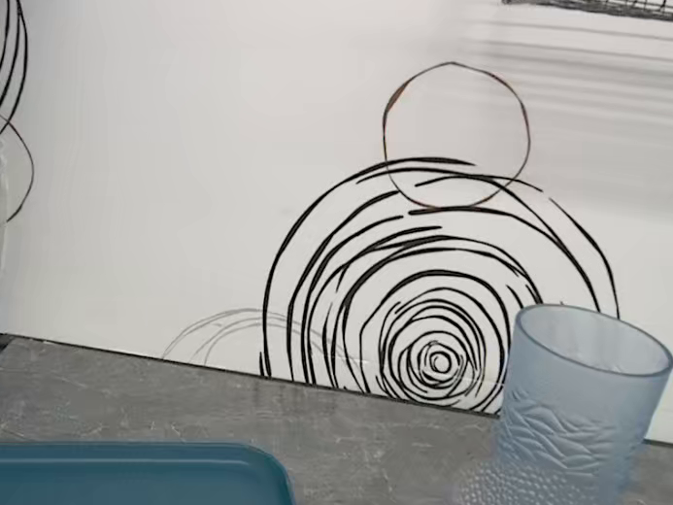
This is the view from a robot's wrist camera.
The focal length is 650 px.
Is the blue tumbler at (586, 413) more distant from the camera than 50 centimetres? Reply YES or NO.
=> NO.
Tell me how far into the scene point (359, 66) sits, measured from the camera. Measure in cm. Tell me briefly.
=> That's 55 centimetres.
How far off is the blue tumbler at (586, 413) from point (294, 18) (cm)? Tell me briefly.
=> I'd say 35 centimetres.
